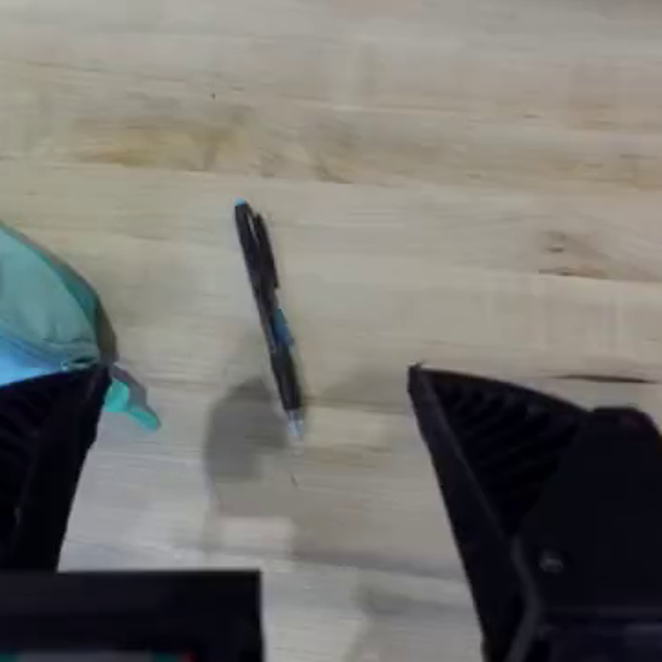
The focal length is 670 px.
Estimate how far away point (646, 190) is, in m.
0.400
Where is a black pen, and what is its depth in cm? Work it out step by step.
Position in the image: (251, 223)
Edge pixels: (245, 203), (300, 436)
Span in the image = √((300 − 245)² + (436 − 203)²) = 239 px
True span ≈ 14.4 cm
Depth = focal length × true span / span in the image = 670 × 14.4 / 239 = 40.4 cm
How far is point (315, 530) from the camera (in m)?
0.388
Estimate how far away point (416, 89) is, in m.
0.419
